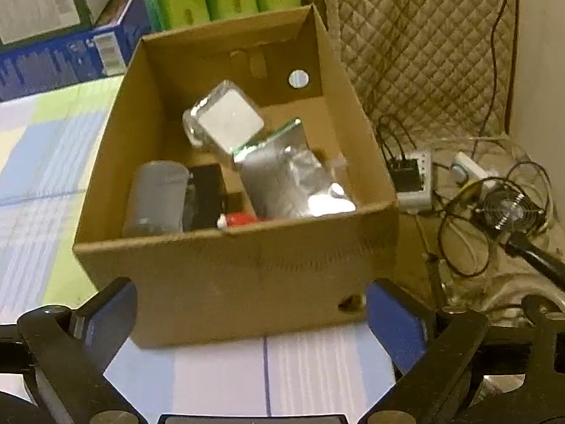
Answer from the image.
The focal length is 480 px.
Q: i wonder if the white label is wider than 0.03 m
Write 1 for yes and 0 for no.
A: 1
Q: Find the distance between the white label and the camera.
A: 0.526 m
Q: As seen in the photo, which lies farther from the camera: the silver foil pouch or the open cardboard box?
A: the silver foil pouch
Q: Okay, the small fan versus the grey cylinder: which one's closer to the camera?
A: the grey cylinder
